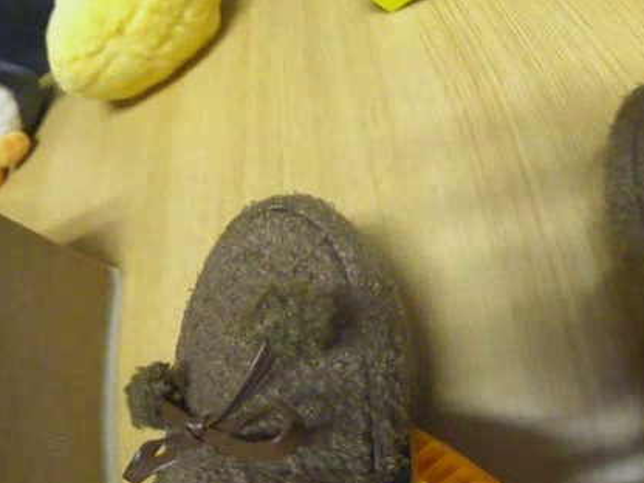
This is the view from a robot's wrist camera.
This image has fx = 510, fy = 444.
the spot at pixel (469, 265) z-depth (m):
0.206
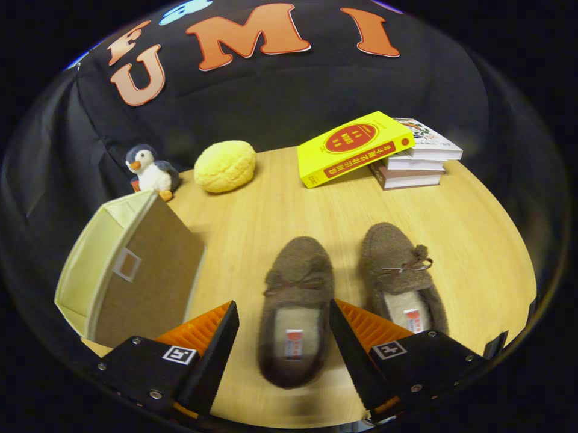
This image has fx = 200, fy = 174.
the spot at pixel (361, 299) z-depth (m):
0.232
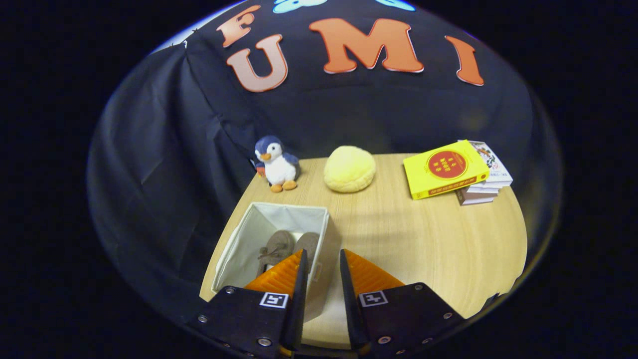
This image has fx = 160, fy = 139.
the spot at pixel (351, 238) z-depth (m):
0.412
